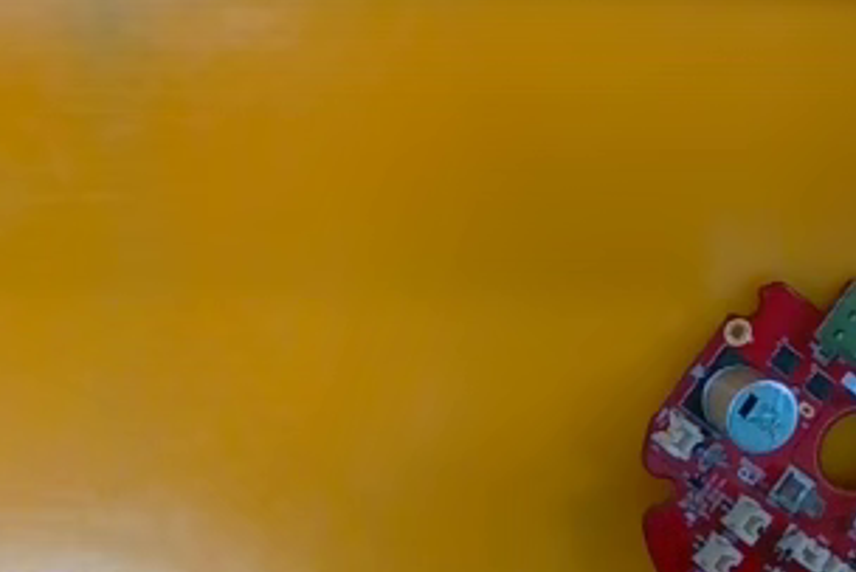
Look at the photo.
Would a ruler show the silver cylinder at pixel (756, 415) as wider than 0.3 in? (Y/N)

Y

camera to the silver cylinder at pixel (756, 415) distance pls
Measure in inches. A rough figure will do. Digits only.

9

